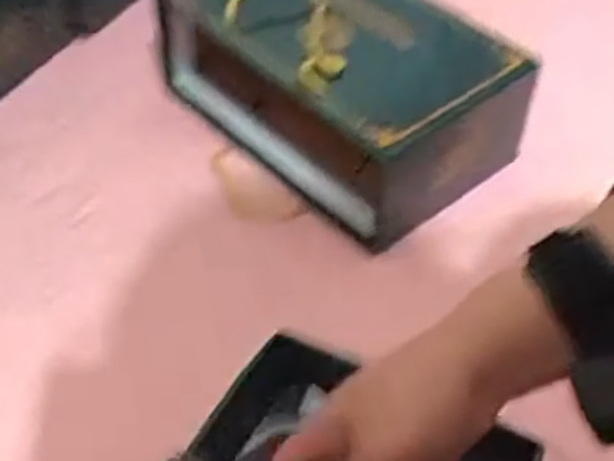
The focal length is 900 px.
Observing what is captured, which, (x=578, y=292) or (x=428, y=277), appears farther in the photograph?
(x=428, y=277)

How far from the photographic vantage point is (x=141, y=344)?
2.131 ft

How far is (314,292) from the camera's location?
0.676 meters

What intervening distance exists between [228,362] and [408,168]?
7.60 inches

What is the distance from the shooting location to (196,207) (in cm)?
71.5

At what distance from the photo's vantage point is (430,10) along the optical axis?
0.725 m

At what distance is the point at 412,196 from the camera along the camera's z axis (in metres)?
0.686

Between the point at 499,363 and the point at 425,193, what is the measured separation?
0.301 metres

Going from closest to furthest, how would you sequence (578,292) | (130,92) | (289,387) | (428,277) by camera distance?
(578,292) < (289,387) < (428,277) < (130,92)

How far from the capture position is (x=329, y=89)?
670 millimetres

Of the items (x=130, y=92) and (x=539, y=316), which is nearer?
(x=539, y=316)

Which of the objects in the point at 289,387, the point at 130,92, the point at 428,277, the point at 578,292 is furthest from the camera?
the point at 130,92

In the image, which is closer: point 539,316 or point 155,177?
point 539,316

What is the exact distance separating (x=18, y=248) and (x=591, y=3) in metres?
0.616

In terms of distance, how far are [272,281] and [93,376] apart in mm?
148

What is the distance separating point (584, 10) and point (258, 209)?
1.443 ft

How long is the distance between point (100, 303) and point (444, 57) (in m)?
0.324

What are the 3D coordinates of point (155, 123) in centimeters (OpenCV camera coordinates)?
(-13.4, -9.4, 78.8)

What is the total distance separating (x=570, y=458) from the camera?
1.850ft

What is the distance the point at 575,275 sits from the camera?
15.51 inches

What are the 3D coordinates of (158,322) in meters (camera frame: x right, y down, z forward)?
(-0.109, 0.068, 0.655)

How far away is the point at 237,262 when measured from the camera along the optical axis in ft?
2.232

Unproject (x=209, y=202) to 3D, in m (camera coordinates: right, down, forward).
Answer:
(-0.079, -0.022, 0.716)
